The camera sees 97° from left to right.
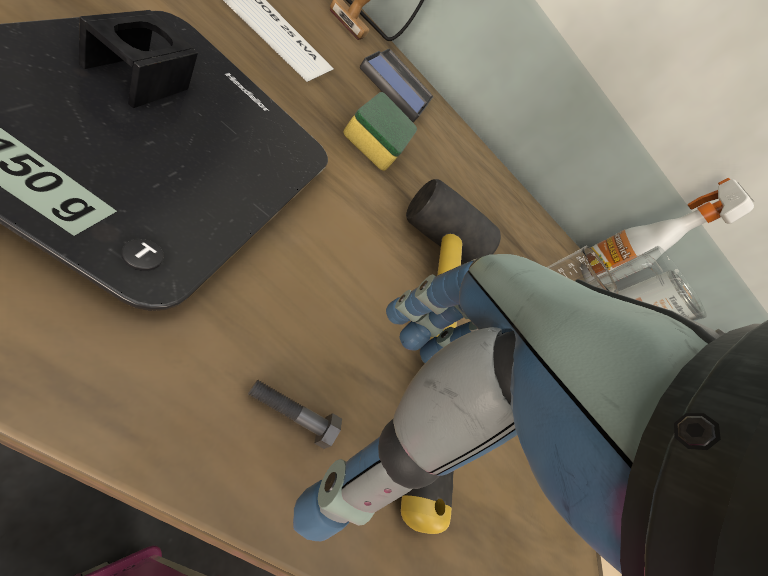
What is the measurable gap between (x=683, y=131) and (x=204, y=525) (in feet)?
2.82

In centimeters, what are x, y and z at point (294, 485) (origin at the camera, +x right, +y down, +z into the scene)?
(-4.9, 10.9, 18.6)

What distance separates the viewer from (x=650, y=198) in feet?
2.27

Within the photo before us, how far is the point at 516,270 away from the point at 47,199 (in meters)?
0.21

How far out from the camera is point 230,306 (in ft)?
0.69

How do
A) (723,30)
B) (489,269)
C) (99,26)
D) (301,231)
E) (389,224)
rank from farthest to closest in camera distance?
1. (723,30)
2. (389,224)
3. (301,231)
4. (99,26)
5. (489,269)

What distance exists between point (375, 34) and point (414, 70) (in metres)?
0.09

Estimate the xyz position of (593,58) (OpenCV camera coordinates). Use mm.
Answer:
(358, -392, 578)

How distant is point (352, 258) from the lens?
11.76 inches

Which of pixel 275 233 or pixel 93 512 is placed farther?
pixel 93 512

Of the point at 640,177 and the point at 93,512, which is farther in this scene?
the point at 93,512

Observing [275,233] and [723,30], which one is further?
[723,30]

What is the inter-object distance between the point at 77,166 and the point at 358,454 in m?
0.20

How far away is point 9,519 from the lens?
67.3cm

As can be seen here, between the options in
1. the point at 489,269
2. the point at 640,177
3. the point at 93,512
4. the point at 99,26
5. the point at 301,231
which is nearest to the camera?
the point at 489,269

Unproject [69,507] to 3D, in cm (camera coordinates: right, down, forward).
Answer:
(-67.7, 47.3, 72.8)

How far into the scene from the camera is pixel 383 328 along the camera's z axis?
28.3cm

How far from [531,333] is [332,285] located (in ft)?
0.70

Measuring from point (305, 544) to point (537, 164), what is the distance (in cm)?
75.8

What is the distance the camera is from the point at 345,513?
0.327 ft

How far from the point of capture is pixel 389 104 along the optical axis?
0.42m

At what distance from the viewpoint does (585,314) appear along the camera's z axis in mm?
63

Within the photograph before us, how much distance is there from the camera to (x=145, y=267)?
171 mm
